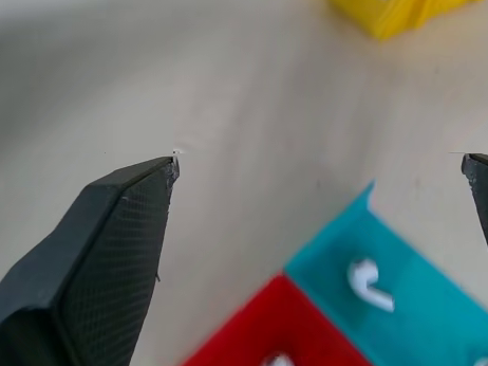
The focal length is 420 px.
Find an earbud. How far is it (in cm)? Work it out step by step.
Position in the image: (363, 271)
Endpoints: (356, 260), (379, 308)
Size in pixels = √((379 − 356)² + (308 − 260)²) = 53 px
True size ≈ 2.7 cm
Distance = focal length × true size ÷ size in pixels = 420 × 2.7 ÷ 53 = 21.4 cm
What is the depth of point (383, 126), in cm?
31.3
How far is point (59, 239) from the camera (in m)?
0.063
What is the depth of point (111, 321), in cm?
6.6
